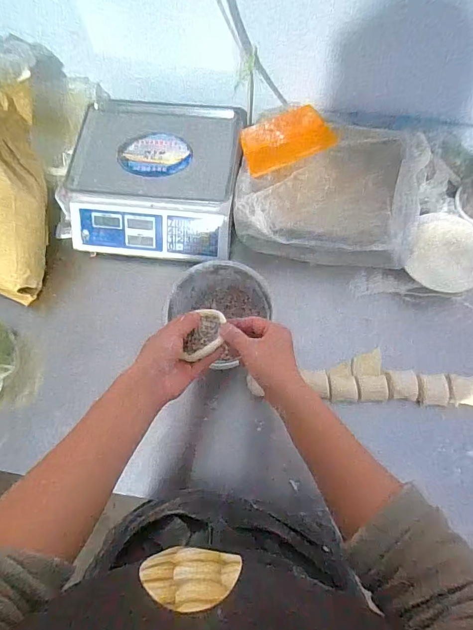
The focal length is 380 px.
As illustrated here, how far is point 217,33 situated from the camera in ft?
2.579

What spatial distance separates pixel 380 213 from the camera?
2.411 ft

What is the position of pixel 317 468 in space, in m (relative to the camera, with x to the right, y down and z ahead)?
(0.093, 0.175, 0.437)

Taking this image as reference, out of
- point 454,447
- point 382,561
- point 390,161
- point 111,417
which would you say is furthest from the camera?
point 390,161

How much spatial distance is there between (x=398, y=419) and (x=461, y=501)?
0.552ft

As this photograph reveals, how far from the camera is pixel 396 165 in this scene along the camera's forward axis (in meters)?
0.770

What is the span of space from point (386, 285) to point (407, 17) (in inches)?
19.79

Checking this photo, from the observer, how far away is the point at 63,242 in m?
0.848

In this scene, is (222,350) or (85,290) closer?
(222,350)

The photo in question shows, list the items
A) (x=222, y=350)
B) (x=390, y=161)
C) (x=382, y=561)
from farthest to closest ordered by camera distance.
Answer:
1. (x=390, y=161)
2. (x=222, y=350)
3. (x=382, y=561)

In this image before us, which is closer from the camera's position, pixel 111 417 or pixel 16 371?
pixel 111 417

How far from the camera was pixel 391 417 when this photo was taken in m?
0.715

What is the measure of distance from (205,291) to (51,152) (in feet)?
1.728

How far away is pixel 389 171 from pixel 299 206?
20.2 centimetres

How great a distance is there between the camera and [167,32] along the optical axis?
0.802m

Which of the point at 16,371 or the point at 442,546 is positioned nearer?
the point at 442,546

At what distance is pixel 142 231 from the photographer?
79.1 centimetres

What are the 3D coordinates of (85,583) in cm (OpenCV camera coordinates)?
(-12.3, 21.9, 31.2)

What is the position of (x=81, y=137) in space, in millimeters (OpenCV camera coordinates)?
(-326, -375, 804)

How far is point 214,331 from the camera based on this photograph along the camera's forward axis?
0.545m

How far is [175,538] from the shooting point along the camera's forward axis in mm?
412

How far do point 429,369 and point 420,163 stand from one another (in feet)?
1.361

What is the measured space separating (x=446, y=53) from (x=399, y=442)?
0.749 meters
